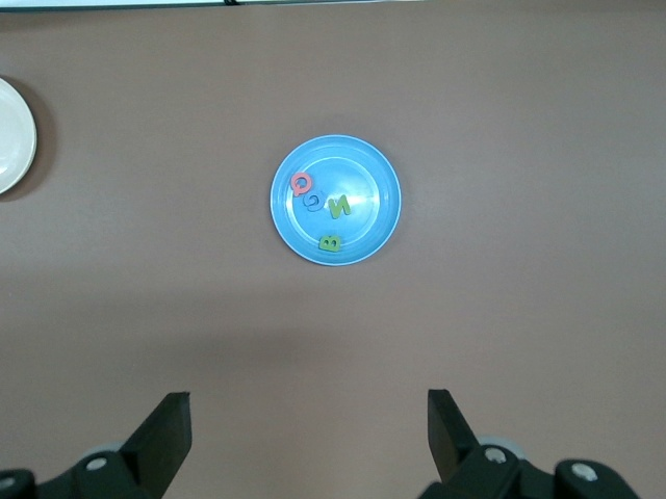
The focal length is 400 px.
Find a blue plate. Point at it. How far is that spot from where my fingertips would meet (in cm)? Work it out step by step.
Where the fingertips would meet: pixel (308, 397), depth ≈ 16.4 cm
Blue plate: pixel (336, 186), depth ≈ 62.8 cm
Forward = object depth - fingertip depth = 62.8 - 16.4 = 46.4 cm
Right of the fingertips ≈ 1.3 cm
Down from the fingertips ≈ -16.0 cm
Total distance = sqrt(forward^2 + right^2 + down^2) = sqrt(46.4^2 + 1.3^2 + (-16.0)^2) = 49.1 cm
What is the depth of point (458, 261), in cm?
63.6
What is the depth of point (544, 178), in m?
0.63
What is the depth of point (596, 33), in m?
0.62
